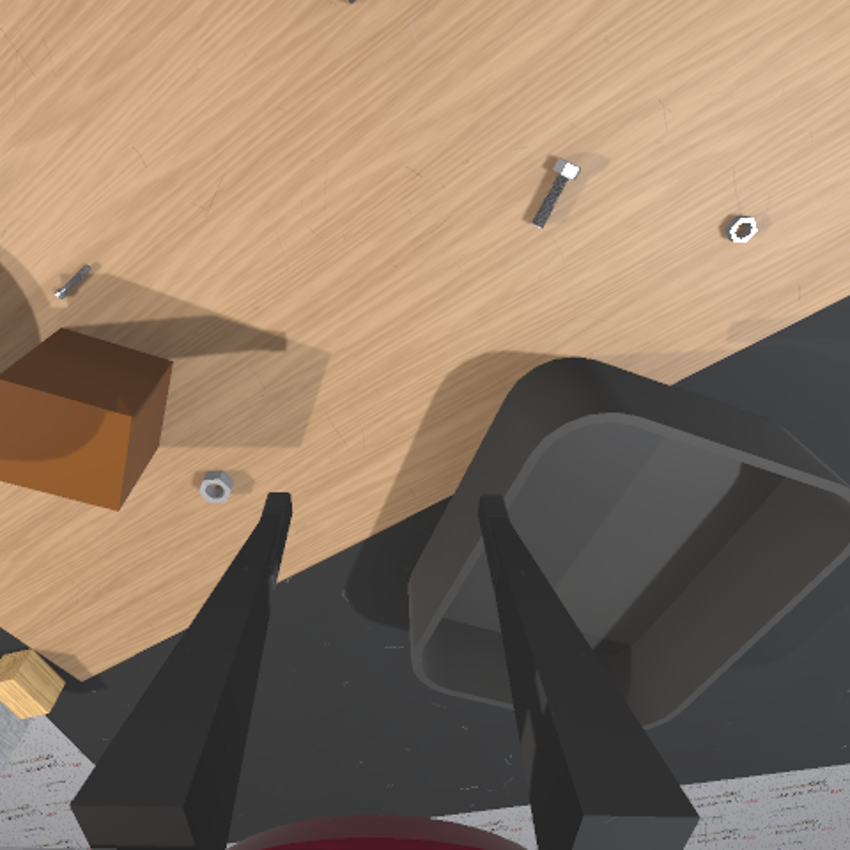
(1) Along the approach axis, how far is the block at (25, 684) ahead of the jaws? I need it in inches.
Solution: About 3.9 inches.
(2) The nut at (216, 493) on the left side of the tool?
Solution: yep
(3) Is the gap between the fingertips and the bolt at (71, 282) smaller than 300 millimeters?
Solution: yep
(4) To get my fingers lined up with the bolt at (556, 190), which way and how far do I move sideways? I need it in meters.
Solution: Best guess: 0.069 meters to the right.
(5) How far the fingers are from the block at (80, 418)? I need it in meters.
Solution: Close to 0.141 meters.
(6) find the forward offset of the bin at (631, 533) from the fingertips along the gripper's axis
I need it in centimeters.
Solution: About 11.5 centimeters along the axis.
